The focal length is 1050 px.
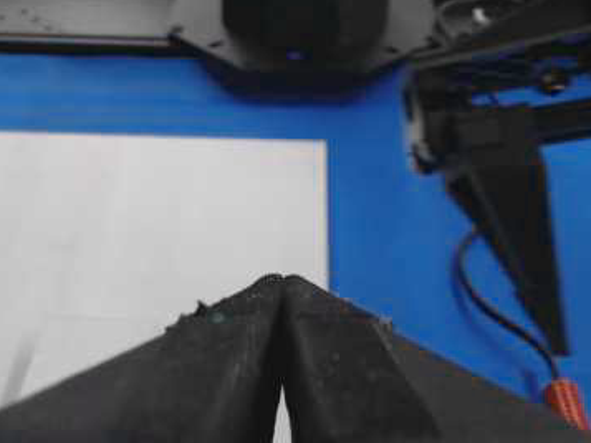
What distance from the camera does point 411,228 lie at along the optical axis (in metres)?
0.596

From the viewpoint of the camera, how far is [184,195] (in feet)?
1.892

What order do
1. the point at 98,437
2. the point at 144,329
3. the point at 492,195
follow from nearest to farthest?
the point at 98,437
the point at 492,195
the point at 144,329

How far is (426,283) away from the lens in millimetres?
555

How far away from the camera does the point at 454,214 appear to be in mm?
609

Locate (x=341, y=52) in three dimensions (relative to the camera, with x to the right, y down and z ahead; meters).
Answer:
(0.032, -0.117, 0.733)

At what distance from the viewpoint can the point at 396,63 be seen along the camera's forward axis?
2.422ft

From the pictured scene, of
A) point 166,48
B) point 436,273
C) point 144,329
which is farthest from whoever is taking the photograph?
point 166,48

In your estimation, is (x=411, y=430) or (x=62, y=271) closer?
(x=411, y=430)

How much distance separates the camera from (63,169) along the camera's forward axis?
1.947 ft

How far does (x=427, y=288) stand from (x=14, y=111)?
306 millimetres

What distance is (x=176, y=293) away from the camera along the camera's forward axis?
0.510 m

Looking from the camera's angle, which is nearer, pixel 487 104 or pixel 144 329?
pixel 487 104

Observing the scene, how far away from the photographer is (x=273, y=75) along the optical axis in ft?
2.358

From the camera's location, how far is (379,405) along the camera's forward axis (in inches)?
2.84

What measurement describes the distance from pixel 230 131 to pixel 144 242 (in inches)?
6.02

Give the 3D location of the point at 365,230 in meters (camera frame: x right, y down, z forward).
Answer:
(0.039, 0.005, 0.592)

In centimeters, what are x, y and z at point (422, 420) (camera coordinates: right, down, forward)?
(0.8, 1.3, 6.8)

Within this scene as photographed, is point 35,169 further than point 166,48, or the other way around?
point 166,48

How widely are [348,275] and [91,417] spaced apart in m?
0.492

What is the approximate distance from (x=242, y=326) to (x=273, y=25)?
65.0cm

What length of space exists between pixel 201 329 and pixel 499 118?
0.886 ft
